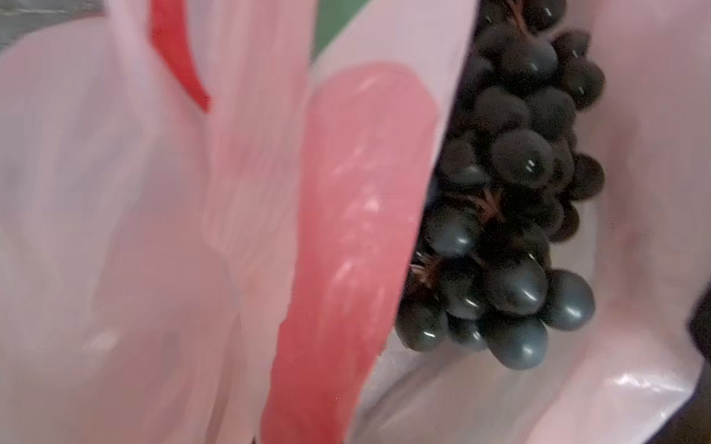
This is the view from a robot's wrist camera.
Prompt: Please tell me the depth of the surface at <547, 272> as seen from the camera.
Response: 14.7 cm

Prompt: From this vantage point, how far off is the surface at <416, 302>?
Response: 15.1 cm

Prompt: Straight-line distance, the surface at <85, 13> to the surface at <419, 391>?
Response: 17.8 cm

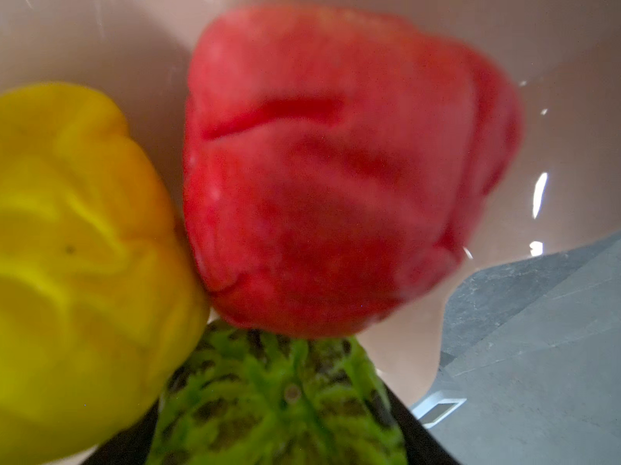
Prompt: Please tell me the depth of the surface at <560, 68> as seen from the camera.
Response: 7.2 cm

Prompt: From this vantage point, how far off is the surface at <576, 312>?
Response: 44.9 cm

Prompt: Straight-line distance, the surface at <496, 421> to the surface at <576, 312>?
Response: 19.4 cm

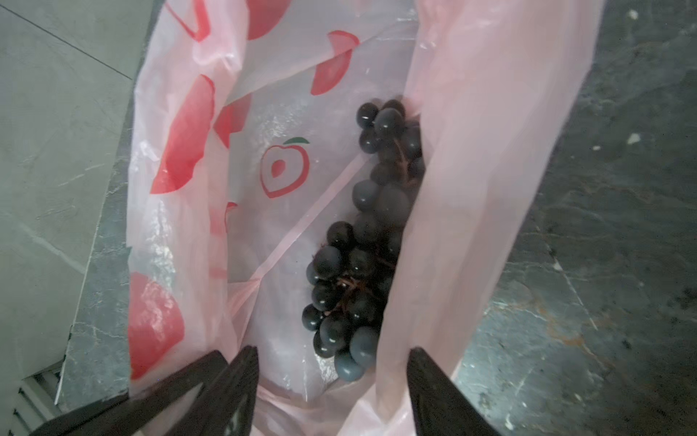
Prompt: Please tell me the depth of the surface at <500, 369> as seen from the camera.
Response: 15.2 cm

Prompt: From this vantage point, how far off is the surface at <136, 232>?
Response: 12.4 cm

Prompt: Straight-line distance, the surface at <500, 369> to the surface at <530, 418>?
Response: 2.7 cm

